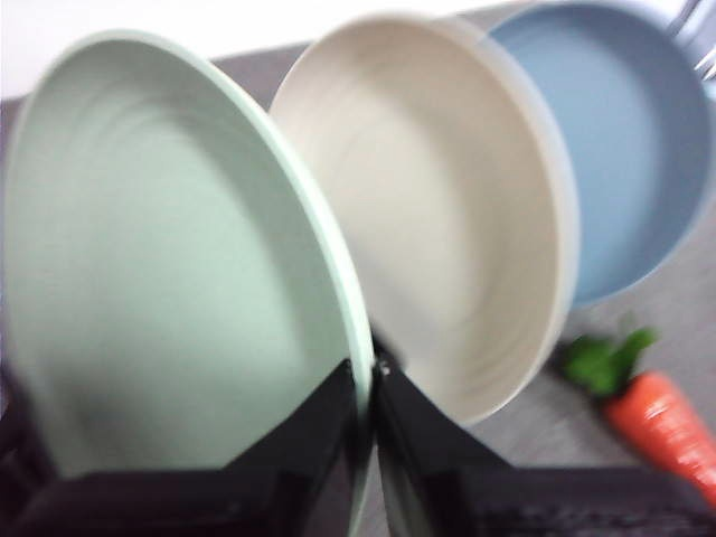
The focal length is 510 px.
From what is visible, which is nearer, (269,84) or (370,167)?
(370,167)

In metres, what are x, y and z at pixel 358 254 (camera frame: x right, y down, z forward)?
(-0.005, -0.009, 0.307)

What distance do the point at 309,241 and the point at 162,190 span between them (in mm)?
61

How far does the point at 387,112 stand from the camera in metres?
0.262

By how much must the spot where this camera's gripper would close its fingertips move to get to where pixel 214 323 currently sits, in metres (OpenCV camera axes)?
(-0.050, -0.009, 0.034)

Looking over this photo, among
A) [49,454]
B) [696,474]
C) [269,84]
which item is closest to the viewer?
[49,454]

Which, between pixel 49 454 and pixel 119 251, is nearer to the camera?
pixel 119 251

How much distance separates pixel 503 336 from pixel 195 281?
141 mm

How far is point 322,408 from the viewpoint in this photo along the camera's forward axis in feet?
0.326

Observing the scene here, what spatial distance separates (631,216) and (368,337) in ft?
0.947

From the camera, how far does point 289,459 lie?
8.2cm

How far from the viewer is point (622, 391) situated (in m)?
0.342

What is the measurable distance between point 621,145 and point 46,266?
0.336m

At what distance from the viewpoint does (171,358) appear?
180 mm

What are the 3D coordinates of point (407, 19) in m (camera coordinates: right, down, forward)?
(0.017, -0.106, 0.215)

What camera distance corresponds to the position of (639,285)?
45.2cm

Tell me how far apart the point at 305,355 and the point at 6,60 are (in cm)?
42.8

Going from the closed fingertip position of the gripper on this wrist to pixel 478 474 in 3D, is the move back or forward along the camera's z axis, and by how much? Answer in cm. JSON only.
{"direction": "back", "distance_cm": 7.6}

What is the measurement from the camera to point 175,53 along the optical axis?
0.439ft

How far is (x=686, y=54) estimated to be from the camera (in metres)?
0.297

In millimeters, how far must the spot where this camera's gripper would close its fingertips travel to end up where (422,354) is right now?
154

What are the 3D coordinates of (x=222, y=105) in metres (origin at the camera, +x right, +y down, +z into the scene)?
(-0.039, -0.045, 0.139)

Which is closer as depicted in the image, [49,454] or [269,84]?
[49,454]

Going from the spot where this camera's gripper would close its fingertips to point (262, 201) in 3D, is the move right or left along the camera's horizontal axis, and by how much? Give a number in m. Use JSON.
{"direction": "left", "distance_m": 0.030}

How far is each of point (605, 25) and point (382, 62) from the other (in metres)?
0.174

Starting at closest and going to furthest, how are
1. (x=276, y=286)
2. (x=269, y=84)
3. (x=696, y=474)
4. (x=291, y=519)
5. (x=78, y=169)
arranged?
(x=291, y=519)
(x=276, y=286)
(x=78, y=169)
(x=696, y=474)
(x=269, y=84)

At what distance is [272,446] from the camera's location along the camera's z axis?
8.5 centimetres
